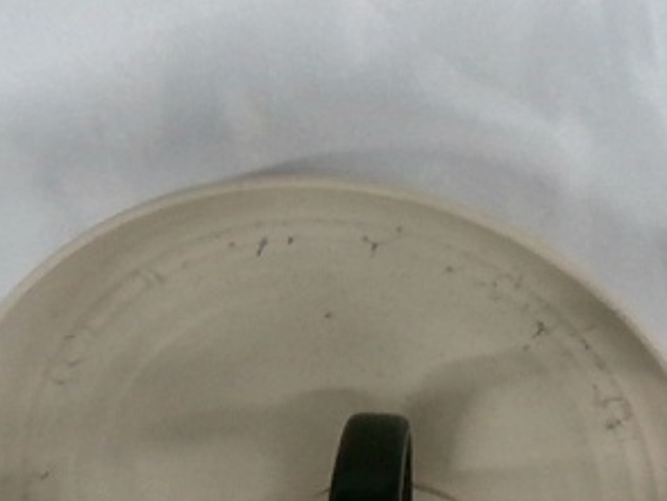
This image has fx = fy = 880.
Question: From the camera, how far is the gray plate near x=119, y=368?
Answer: It's roughly 275 mm from the lens.

